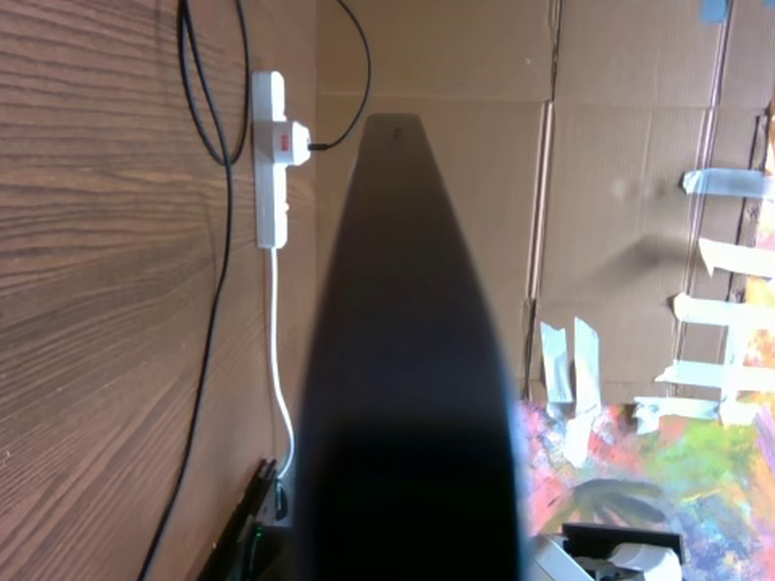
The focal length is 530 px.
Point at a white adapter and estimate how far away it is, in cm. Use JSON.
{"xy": [278, 134], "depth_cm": 59.4}
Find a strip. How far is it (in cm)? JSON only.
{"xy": [738, 259], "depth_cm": 103.5}
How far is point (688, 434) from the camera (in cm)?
111.7
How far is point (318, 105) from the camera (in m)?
0.988
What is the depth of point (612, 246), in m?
1.030
